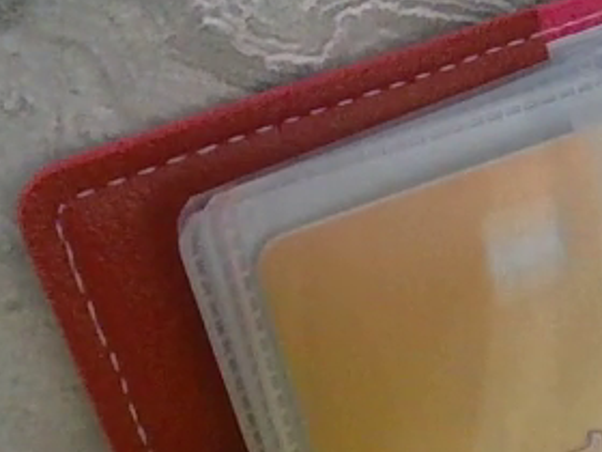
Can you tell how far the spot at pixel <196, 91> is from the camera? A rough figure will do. approximately 3 in
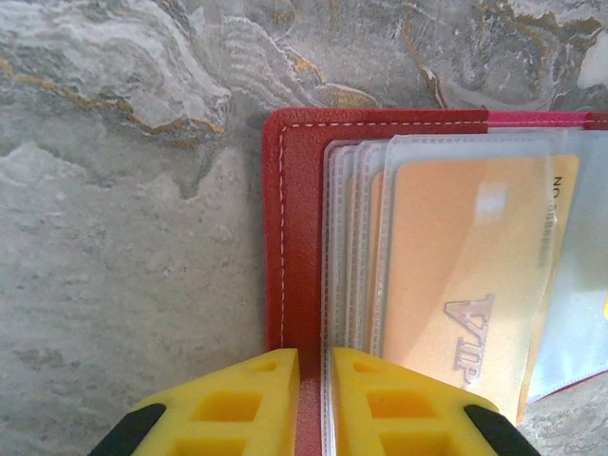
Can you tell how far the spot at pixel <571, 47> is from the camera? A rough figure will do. approximately 4 in
